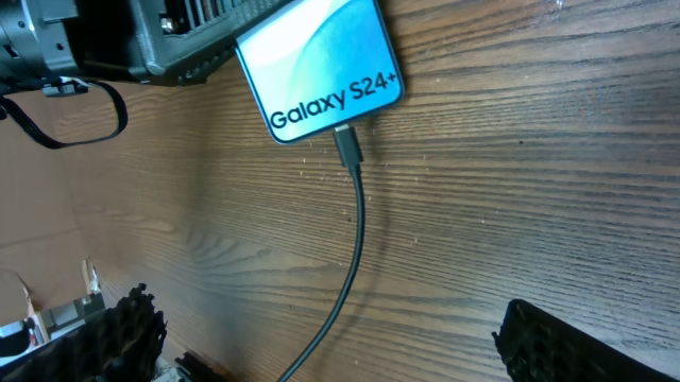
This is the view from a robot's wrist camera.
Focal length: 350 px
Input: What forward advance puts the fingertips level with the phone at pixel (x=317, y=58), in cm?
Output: around 12.2 centimeters
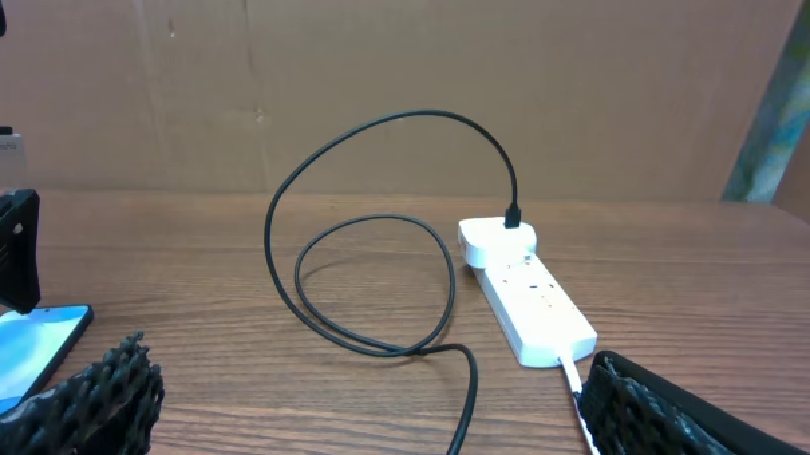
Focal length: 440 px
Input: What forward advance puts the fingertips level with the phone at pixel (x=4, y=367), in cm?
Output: around 17.1 centimeters
